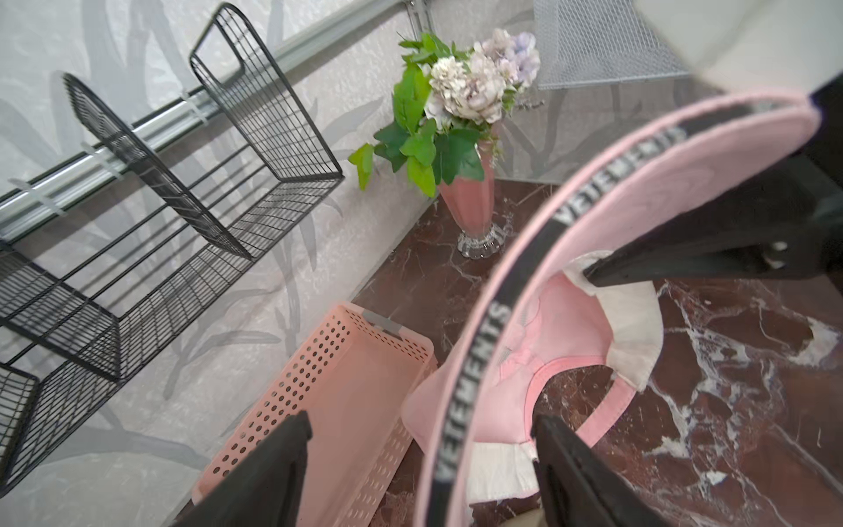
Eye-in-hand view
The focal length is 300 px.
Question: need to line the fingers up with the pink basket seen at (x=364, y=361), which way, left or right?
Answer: Left

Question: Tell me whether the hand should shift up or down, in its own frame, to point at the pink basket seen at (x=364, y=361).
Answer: Down

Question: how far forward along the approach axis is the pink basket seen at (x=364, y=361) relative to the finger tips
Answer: 0.315 meters

